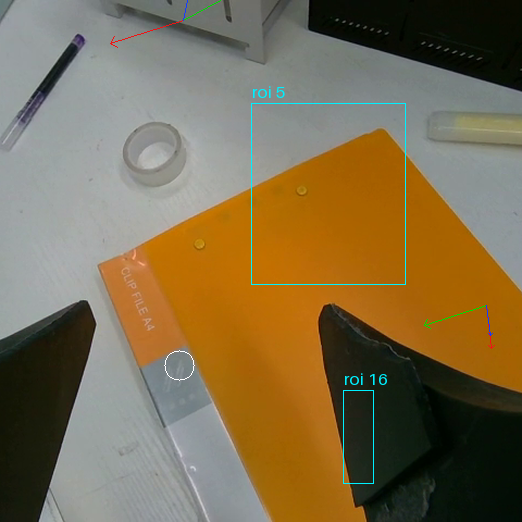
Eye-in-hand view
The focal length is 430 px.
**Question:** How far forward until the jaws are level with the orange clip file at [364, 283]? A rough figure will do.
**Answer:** 9 centimetres.

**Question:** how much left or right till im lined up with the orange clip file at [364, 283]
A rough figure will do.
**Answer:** Right 10 centimetres.

